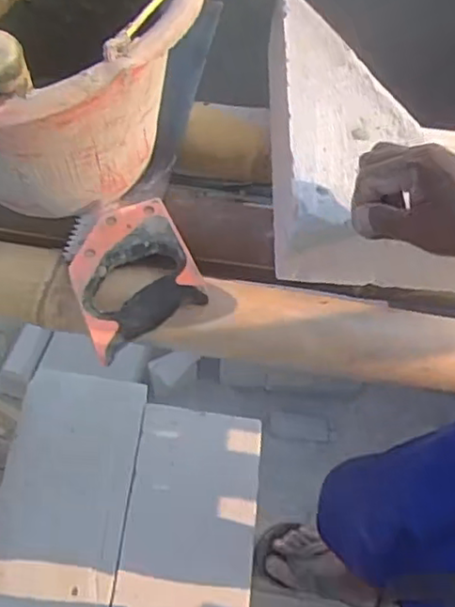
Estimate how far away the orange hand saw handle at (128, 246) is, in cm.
60.0
